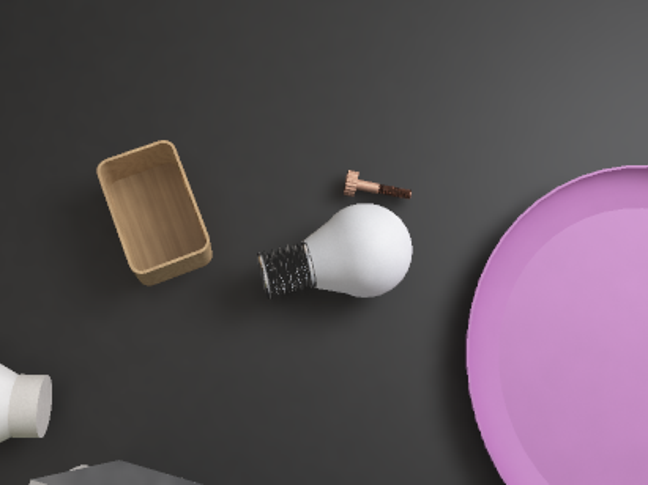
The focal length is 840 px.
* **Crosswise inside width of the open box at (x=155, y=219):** 3.9 centimeters
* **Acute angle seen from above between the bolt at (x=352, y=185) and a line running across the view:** 10 deg
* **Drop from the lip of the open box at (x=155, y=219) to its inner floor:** 3.5 centimeters
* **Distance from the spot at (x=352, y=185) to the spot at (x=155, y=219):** 11.1 centimeters
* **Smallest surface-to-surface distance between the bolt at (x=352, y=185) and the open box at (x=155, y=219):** 8.0 centimeters
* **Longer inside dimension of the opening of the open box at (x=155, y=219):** 6.1 centimeters
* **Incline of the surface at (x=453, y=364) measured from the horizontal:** 0 deg
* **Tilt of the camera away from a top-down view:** 13 deg
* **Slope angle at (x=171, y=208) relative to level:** 0 deg
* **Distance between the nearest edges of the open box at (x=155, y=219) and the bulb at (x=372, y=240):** 2.5 centimeters
